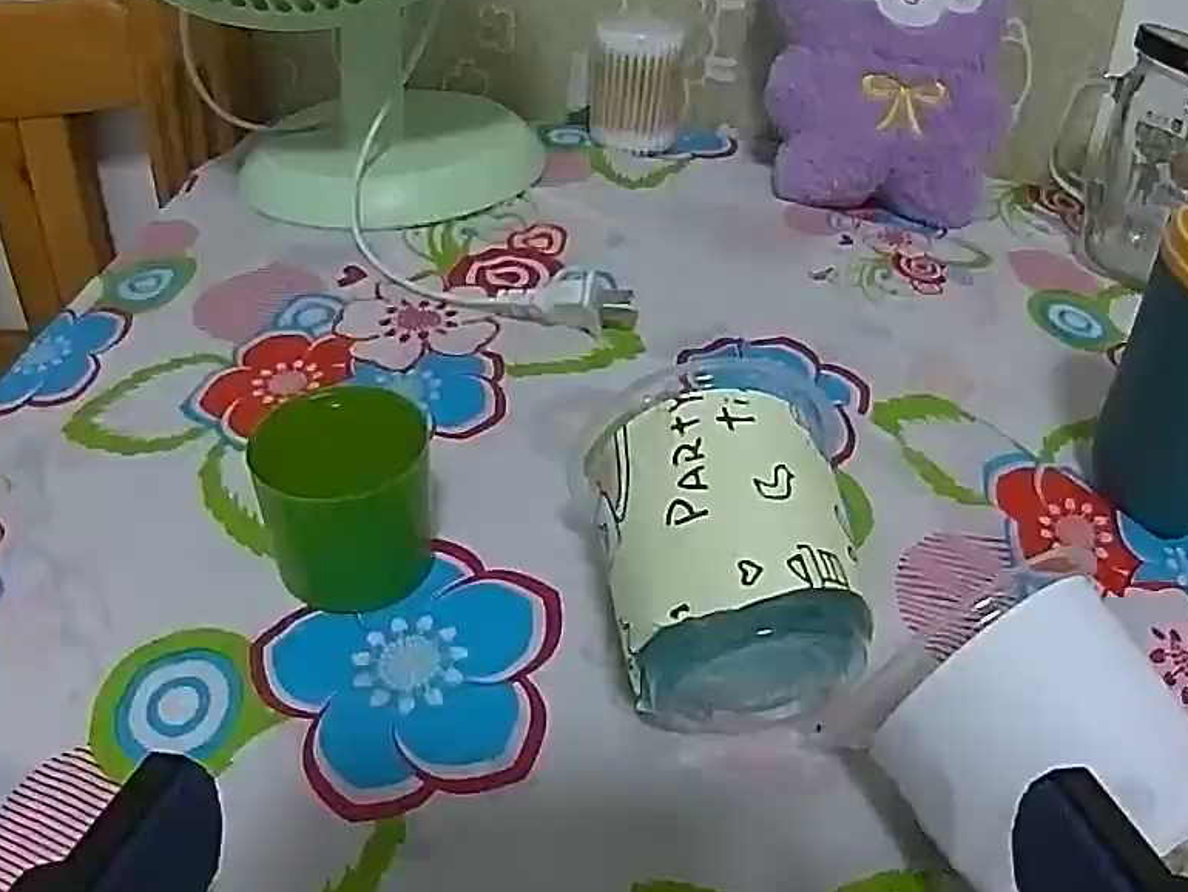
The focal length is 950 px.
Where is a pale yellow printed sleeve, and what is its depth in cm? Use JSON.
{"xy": [735, 564], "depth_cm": 20.7}
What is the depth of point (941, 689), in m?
0.20
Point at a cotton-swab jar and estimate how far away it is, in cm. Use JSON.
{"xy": [637, 79], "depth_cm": 51.7}
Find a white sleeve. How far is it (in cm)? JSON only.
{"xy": [1045, 738], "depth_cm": 18.3}
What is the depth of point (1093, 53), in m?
0.52
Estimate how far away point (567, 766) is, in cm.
23.6
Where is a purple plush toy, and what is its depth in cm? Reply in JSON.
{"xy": [897, 13], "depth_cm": 43.7}
